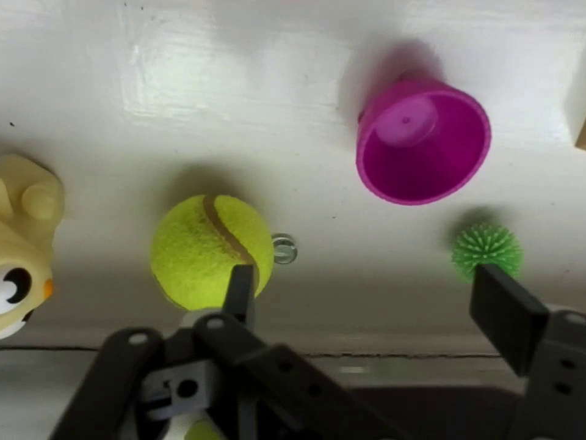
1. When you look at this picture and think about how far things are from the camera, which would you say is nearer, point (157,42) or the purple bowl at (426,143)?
Point (157,42).
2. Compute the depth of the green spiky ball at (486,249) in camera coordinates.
25.7 cm.
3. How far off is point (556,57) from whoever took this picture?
21.2 cm.
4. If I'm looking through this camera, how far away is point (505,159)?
24.7 cm.
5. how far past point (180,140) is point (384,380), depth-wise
15.9 cm.
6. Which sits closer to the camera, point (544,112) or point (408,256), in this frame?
Point (544,112).
